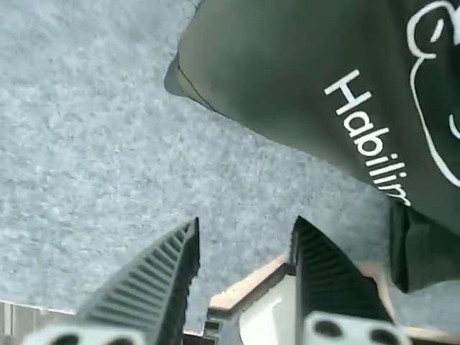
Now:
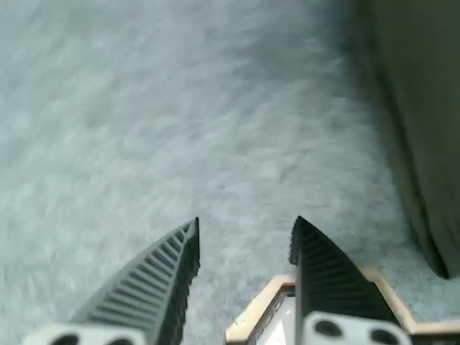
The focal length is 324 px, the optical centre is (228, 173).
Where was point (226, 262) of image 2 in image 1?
[237, 229]
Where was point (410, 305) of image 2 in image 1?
[399, 306]
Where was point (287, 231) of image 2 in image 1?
[310, 210]
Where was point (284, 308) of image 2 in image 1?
[282, 287]
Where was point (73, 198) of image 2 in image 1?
[89, 120]
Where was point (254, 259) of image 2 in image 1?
[267, 232]
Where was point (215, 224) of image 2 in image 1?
[238, 186]
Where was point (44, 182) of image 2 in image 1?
[58, 94]
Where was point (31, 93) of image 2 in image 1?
out of view
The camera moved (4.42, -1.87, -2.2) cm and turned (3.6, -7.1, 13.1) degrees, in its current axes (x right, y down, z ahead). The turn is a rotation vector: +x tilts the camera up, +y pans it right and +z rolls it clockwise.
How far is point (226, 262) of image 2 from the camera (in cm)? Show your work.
In image 1: (237, 229)
Lens distortion: small
Corrected for the turn = (237, 229) rotated by (-3.6, 7.1, -13.1) degrees = (293, 243)
Shift in x = 293 − 226 = 67 px
Pixels from centre = 293 − 228 = 65 px
Depth = (focal length × move right − pixels from centre × move ahead) / shift = (324 × 4.42 − 65 × (-2.2)) / 67 = (1432.08 − (-143)) / 67 = 1575.08 / 67 = 23.5 cm
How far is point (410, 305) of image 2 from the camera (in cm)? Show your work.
In image 1: (399, 306)
Lens distortion: small
Corrected for the turn = (399, 306) rotated by (-3.6, 7.1, -13.1) degrees = (492, 290)
Shift in x = 492 − 410 = 82 px
Pixels from centre = 492 − 228 = 264 px
Depth = (focal length × move right − pixels from centre × move ahead) / shift = (324 × 4.42 − 264 × (-2.2)) / 82 = (1432.08 − (-580.8)) / 82 = 2012.88 / 82 = 24.5 cm
